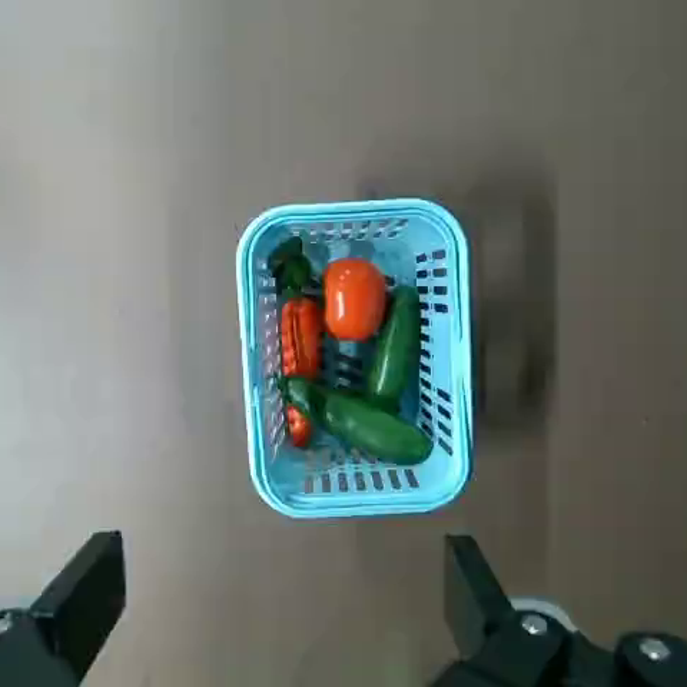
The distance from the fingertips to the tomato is 40.8 cm.
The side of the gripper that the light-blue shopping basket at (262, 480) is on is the left.
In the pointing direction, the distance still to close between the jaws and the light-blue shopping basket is 31.9 cm.
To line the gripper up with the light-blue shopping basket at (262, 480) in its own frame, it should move 4.1 cm left and 10.0 cm down.
